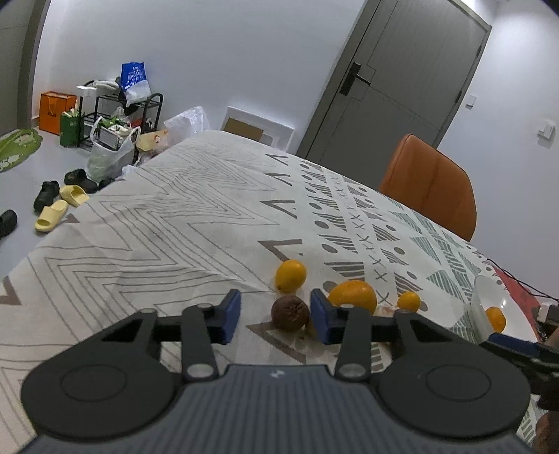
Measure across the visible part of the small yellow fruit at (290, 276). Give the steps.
True size ≈ 2.5 cm
Opposite edges: (275, 276), (306, 276)
Size in the image = 306 - 275 = 31 px
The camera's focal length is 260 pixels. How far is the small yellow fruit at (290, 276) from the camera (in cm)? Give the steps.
Depth = focal length · true size / size in the image = 260 · 2.5 / 31 = 21.0 cm
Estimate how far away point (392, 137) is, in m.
1.536
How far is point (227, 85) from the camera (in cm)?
143.3
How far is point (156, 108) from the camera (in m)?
1.479
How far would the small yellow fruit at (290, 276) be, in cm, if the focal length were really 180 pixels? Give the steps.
Depth = focal length · true size / size in the image = 180 · 2.5 / 31 = 14.5 cm
